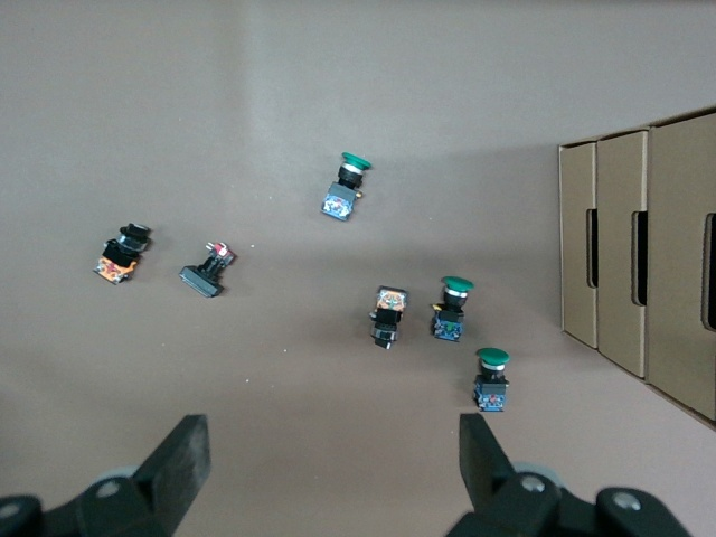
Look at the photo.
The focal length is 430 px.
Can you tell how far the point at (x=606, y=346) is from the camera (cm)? About 47.1 cm.
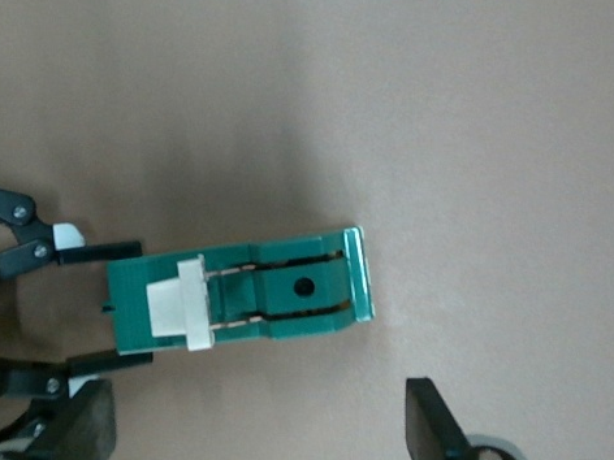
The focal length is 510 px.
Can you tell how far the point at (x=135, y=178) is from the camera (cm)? About 25.9 cm.
